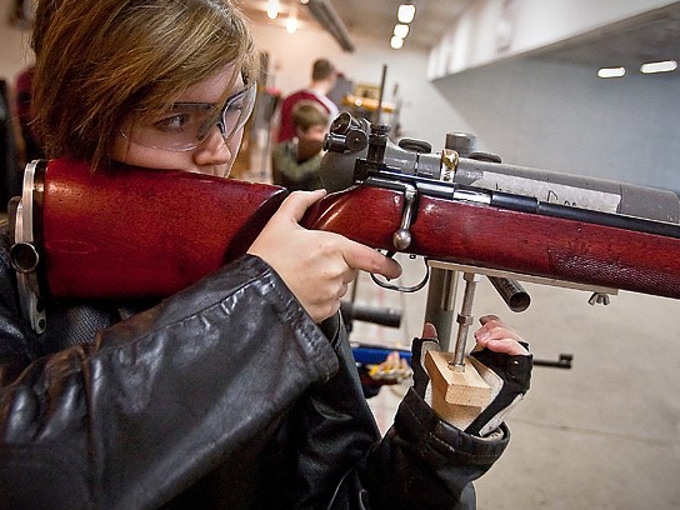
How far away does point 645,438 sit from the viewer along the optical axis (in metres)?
2.01

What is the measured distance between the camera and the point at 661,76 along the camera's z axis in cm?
131

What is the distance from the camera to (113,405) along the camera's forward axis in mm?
480

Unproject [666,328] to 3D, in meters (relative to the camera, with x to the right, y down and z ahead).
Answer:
(1.23, 0.27, 2.19)

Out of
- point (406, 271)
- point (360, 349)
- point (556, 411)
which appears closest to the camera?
point (360, 349)

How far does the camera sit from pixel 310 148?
2.88 meters

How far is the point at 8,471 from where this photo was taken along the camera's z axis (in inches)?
18.2

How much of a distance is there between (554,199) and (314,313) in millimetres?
345

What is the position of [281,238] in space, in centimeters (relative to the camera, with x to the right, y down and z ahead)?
(-6, -2, 59)

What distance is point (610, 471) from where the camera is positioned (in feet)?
5.98

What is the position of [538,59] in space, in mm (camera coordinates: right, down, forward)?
(757, -746, 2253)

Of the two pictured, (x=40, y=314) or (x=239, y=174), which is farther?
(x=239, y=174)

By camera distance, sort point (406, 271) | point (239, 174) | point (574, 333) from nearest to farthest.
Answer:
point (574, 333)
point (406, 271)
point (239, 174)

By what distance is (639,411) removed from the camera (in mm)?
2194

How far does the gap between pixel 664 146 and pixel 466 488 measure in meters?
0.78

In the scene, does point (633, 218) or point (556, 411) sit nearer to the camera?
point (633, 218)

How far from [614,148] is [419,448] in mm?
858

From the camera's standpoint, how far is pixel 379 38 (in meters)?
10.3

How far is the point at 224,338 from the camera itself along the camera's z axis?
0.51 meters

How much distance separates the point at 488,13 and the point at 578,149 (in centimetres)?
324

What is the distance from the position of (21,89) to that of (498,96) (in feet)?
9.58

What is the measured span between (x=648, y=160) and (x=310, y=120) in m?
2.18

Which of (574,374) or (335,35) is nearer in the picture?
(574,374)
